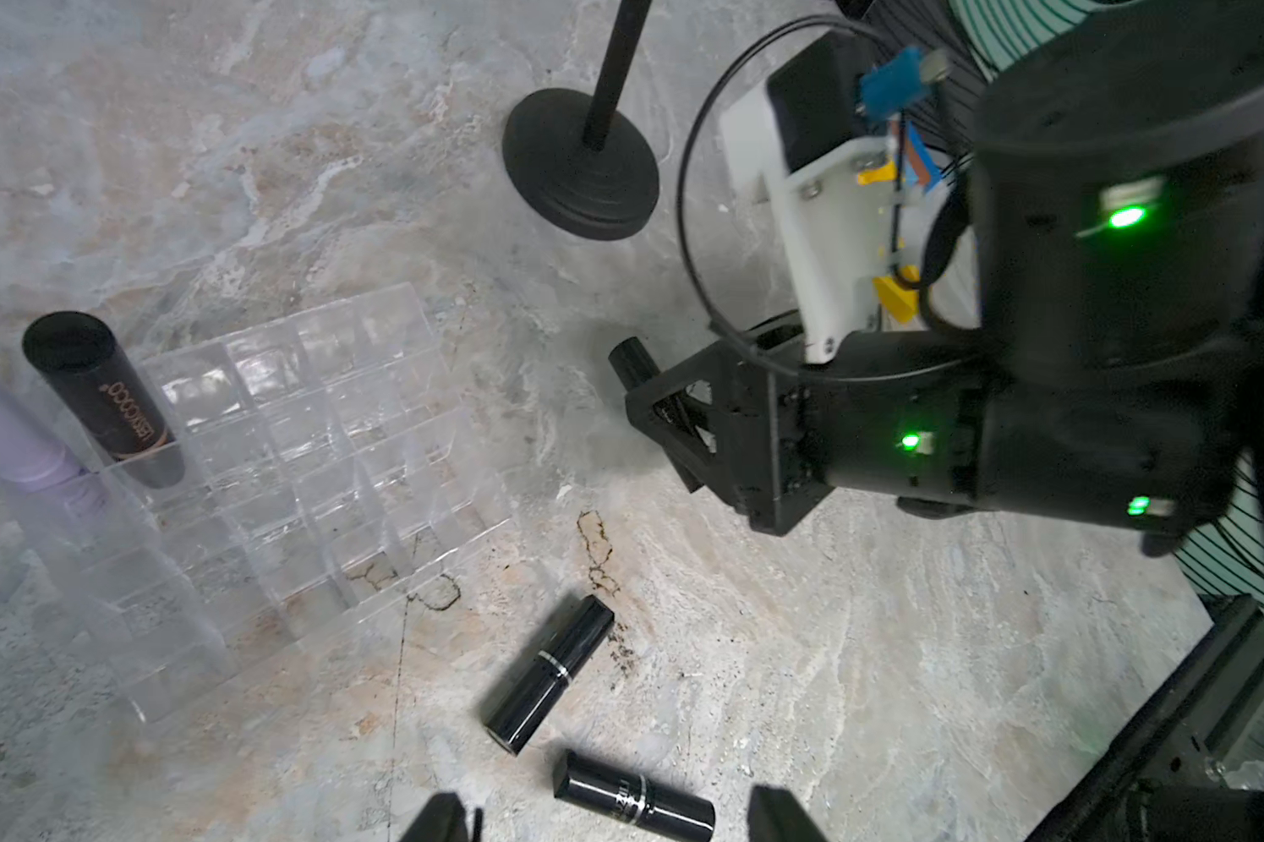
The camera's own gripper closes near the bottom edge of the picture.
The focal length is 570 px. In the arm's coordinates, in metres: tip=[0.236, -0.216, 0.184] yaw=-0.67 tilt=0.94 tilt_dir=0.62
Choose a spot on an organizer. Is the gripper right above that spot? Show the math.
Organizer: pixel (229, 589)
Spot straight below the gripper: (465, 789)
Error right in the image ≈ -0.105 m
Error up in the image ≈ 0.071 m
Image right, in the arm's axes = (cos(yaw), sin(yaw)) = (cos(-0.67), sin(-0.67)) = (0.784, -0.621)
Image up, in the arm's axes = (-sin(yaw), cos(yaw)) = (0.621, 0.784)
Move = error right * image right + error up * image up = -0.105 * (0.784, -0.621) + 0.071 * (0.621, 0.784) = (-0.038, 0.121) m
Target = tip + move = (0.236, -0.216) + (-0.038, 0.121) = (0.198, -0.095) m
Length of the move = sqrt((-0.038)^2 + 0.121^2) = 0.127 m
Lined up (within 0.02 m)? 0.127 >= 0.02, so no
